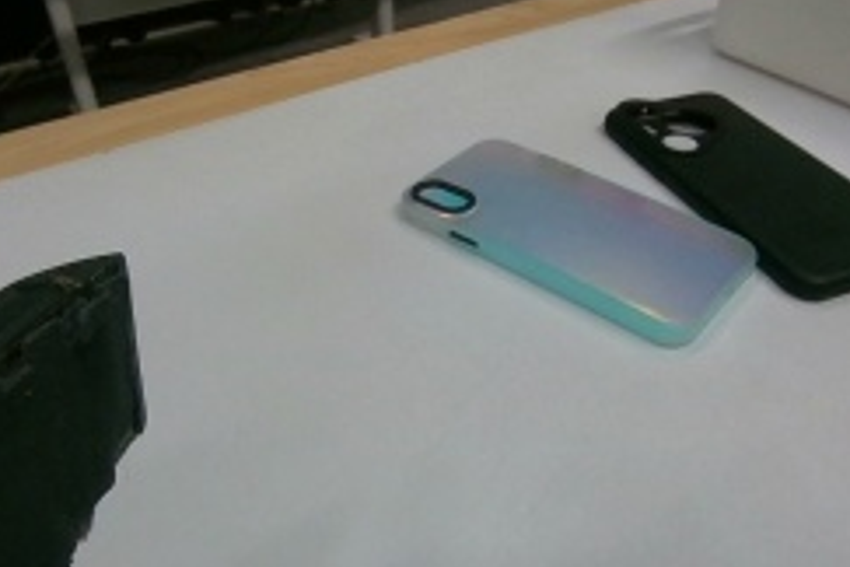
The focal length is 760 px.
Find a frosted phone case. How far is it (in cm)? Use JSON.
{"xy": [627, 257], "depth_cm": 31.2}
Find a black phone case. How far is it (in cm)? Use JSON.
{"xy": [834, 239], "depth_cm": 32.1}
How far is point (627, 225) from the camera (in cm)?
32.8
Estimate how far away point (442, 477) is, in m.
0.238
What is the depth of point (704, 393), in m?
0.266
